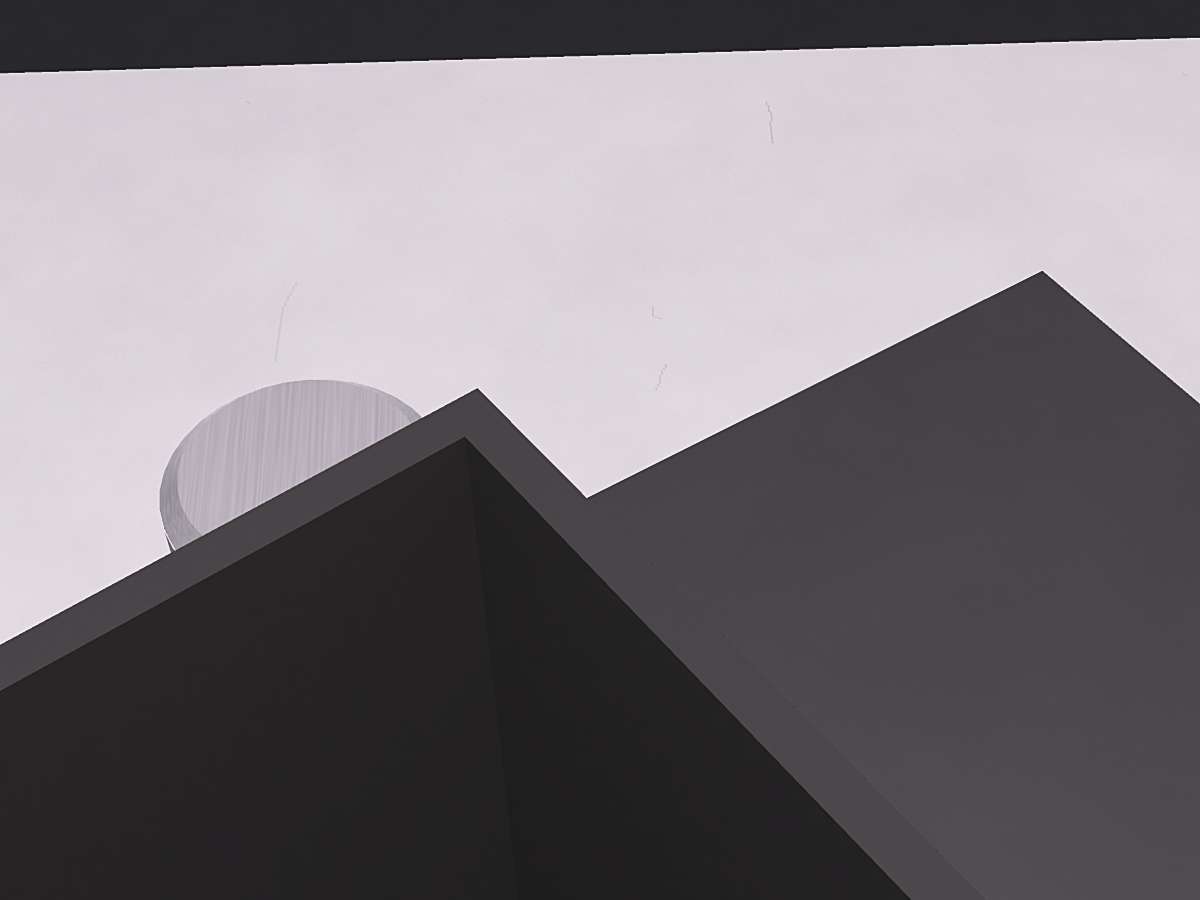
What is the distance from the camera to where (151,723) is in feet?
1.04

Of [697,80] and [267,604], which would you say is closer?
[267,604]

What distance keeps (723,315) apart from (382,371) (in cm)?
10.0

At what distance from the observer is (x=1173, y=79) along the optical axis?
65.2cm

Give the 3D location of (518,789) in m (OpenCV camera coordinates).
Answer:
(-0.016, 0.067, 0.392)

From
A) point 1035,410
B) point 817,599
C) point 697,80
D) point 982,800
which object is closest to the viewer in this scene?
point 982,800

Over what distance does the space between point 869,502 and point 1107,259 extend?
0.524 ft

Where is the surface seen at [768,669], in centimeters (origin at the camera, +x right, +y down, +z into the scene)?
(3.8, 4.9, 44.8)

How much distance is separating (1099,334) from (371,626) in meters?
0.25

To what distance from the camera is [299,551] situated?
31.4 cm

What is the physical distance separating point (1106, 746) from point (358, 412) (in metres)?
0.18

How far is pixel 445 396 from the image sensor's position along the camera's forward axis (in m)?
0.56

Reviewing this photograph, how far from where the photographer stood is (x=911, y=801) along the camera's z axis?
1.390ft

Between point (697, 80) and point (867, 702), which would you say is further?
point (697, 80)

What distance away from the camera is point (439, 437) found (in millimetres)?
322

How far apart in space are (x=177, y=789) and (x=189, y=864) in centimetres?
2.2

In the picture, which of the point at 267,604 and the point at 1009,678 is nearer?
the point at 267,604

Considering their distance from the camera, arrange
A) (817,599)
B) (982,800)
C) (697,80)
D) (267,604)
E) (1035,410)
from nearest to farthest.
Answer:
(267,604)
(982,800)
(817,599)
(1035,410)
(697,80)

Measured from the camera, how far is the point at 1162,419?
1.626 feet

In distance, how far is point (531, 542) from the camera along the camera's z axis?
0.32 meters

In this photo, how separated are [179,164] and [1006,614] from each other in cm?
31.7

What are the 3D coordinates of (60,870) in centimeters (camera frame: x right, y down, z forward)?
(-8.8, 6.9, 32.5)

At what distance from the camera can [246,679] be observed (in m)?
0.33
